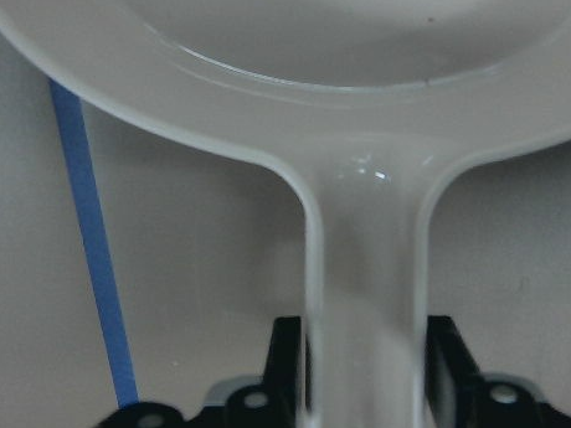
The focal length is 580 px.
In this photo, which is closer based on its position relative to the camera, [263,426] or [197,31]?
[263,426]

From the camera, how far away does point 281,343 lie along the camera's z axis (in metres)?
0.138

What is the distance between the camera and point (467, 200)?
9.07 inches

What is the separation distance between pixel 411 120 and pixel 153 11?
0.308 ft

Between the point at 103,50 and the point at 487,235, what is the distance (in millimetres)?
161

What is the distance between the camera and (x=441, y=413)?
0.462 feet

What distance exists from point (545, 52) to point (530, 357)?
14.2 centimetres

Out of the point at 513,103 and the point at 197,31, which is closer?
the point at 513,103

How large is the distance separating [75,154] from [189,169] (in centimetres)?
4.4

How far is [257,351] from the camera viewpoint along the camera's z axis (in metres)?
0.262

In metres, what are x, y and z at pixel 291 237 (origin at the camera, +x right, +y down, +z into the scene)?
(0.002, 0.010, 0.239)

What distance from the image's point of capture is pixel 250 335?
0.258 metres

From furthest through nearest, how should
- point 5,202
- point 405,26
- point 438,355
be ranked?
point 5,202, point 405,26, point 438,355

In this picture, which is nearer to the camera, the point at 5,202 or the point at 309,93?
the point at 309,93

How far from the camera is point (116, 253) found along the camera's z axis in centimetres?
24.4

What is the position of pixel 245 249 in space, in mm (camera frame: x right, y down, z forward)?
(-17, 15, 242)

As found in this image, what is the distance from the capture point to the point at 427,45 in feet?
0.648

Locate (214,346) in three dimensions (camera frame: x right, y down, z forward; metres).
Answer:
(-0.031, 0.059, 0.261)

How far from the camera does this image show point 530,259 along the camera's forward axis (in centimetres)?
24.0

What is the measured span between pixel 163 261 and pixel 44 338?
0.219 feet

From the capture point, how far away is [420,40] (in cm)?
19.7

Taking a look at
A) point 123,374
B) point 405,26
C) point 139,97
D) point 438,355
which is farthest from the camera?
point 123,374

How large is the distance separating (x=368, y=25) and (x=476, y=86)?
4.2 centimetres
